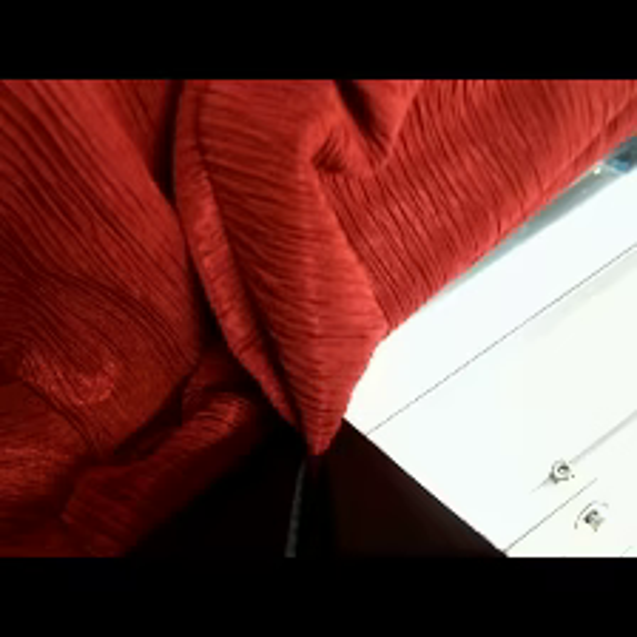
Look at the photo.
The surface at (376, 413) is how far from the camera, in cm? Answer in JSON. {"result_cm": 25.1}
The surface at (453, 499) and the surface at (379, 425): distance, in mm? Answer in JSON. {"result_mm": 63}
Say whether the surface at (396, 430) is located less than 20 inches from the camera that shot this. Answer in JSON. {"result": true}
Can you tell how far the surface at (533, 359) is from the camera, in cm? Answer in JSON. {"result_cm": 27.5}
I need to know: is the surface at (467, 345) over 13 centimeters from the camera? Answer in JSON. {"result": true}
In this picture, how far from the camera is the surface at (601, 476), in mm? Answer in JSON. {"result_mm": 327}
